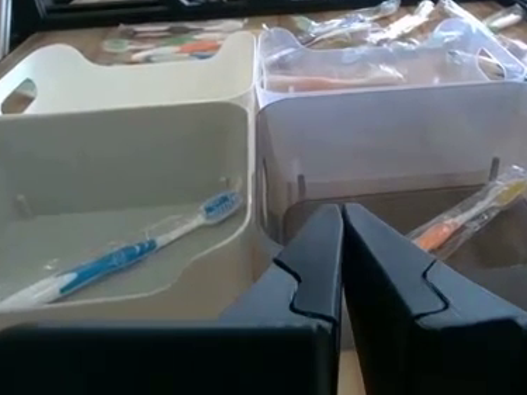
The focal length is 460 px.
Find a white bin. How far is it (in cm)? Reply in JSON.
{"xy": [80, 85], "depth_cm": 41.8}
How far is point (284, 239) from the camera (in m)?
0.31
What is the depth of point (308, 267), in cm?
7.3
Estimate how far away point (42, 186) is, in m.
0.32
